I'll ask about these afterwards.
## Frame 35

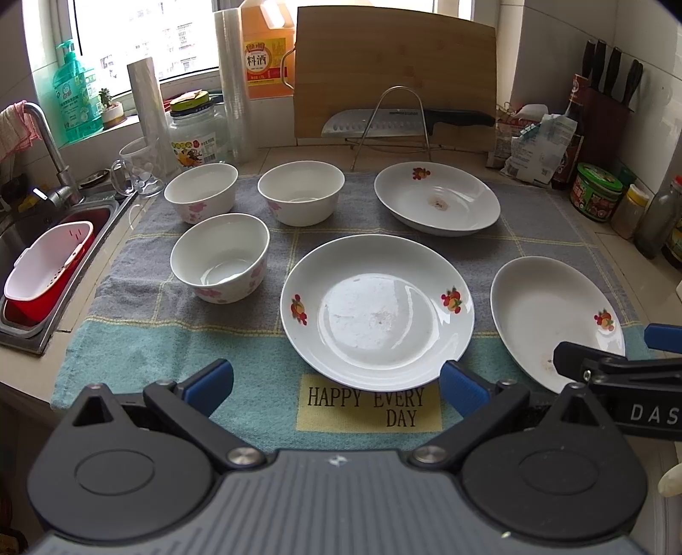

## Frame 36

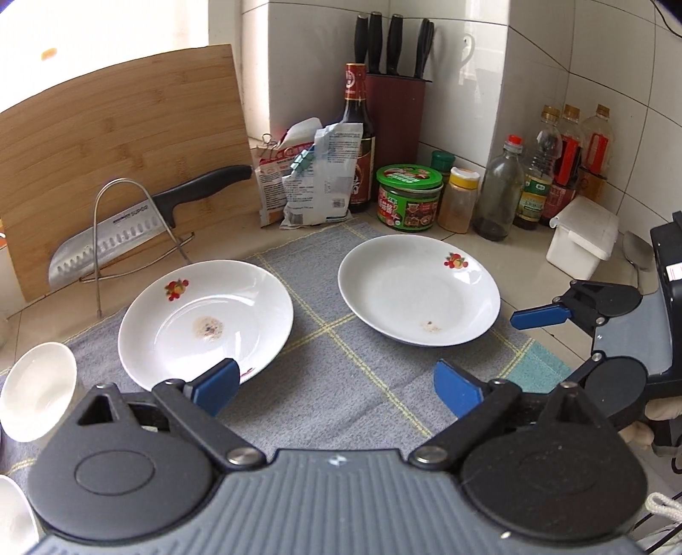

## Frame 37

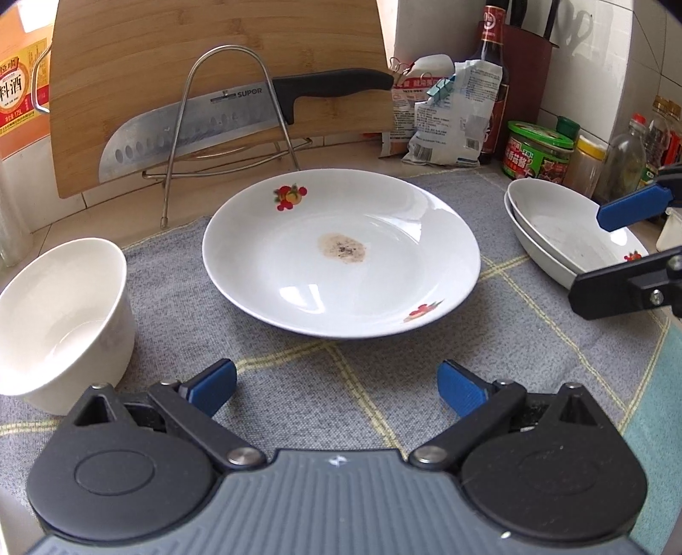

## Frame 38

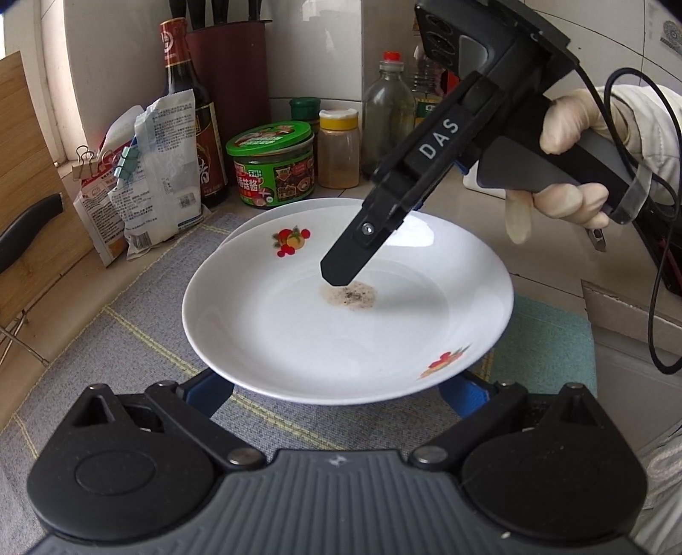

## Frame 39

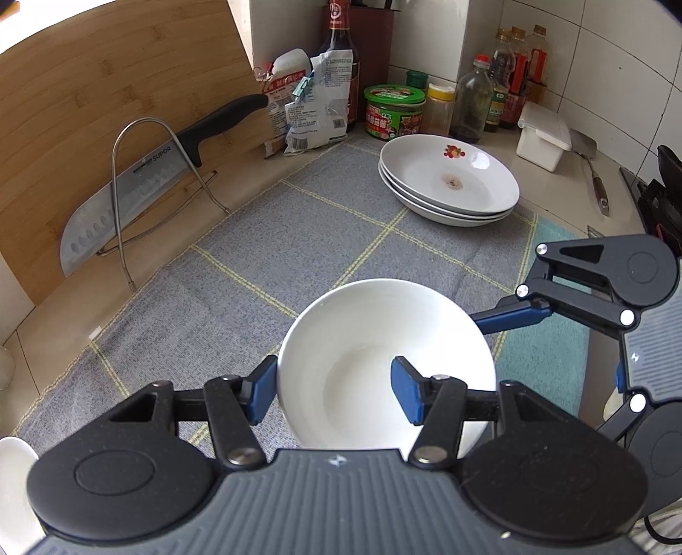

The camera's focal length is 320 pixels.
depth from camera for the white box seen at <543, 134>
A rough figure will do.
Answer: roughly 43 cm
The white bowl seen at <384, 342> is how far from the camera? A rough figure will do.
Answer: roughly 19 cm
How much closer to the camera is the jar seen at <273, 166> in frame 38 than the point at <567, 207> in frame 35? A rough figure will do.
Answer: 15 cm
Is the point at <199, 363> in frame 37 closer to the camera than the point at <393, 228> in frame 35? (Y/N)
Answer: Y
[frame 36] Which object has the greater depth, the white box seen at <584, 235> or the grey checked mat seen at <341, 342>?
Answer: the white box
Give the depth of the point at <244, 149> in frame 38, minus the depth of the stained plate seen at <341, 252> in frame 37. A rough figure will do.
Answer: 8 cm
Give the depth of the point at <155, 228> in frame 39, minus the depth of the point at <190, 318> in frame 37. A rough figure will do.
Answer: 13 cm
